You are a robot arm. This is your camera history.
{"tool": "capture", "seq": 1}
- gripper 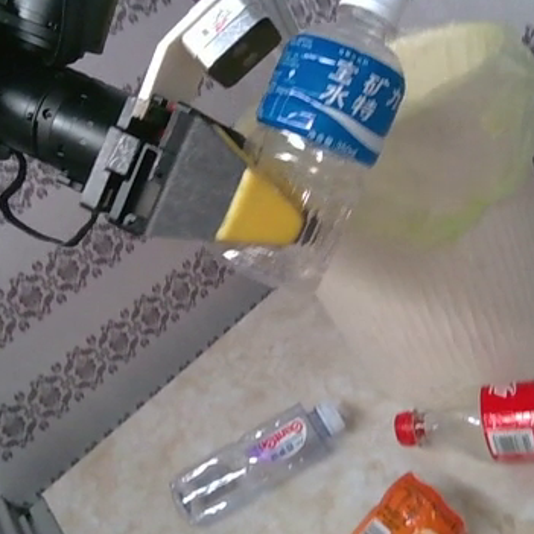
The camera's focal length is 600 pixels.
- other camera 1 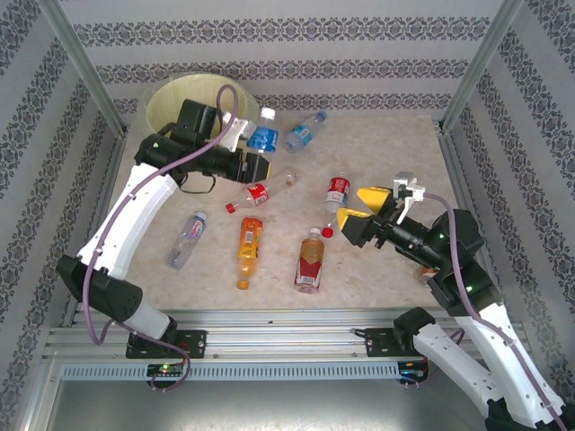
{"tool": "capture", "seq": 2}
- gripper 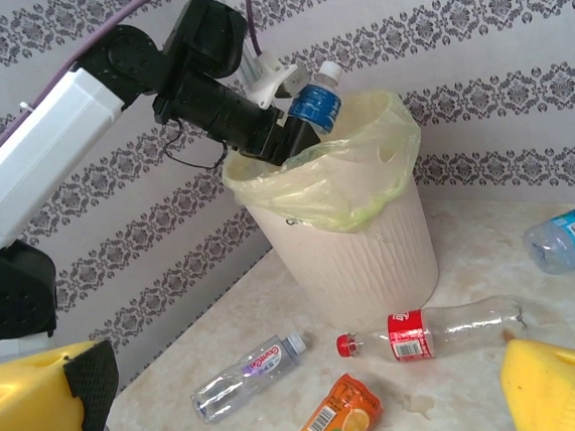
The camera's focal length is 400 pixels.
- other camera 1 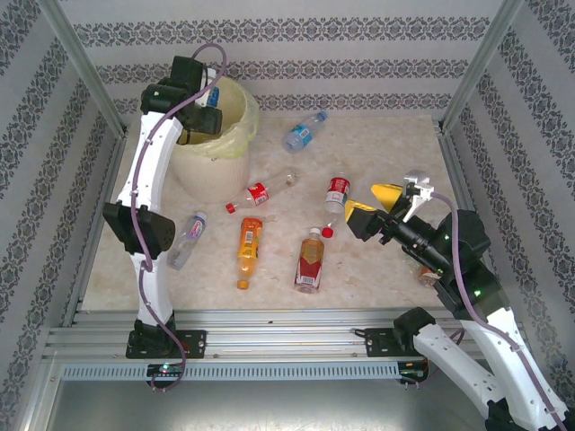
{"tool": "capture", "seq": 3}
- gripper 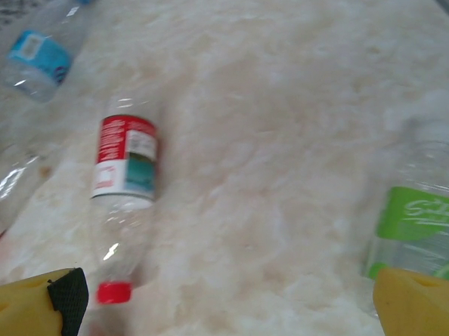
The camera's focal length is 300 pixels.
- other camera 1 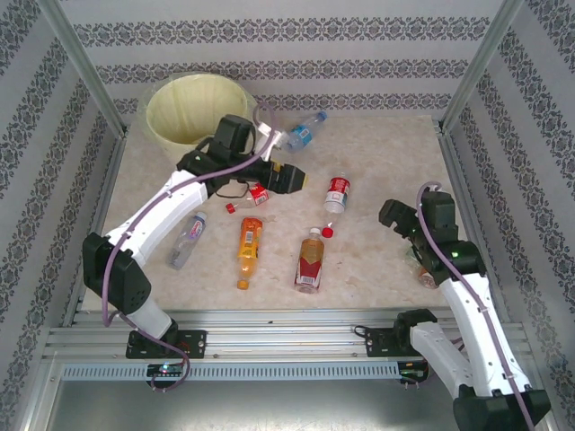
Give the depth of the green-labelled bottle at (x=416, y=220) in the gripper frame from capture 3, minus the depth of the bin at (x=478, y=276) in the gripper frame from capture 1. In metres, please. -0.283 m.
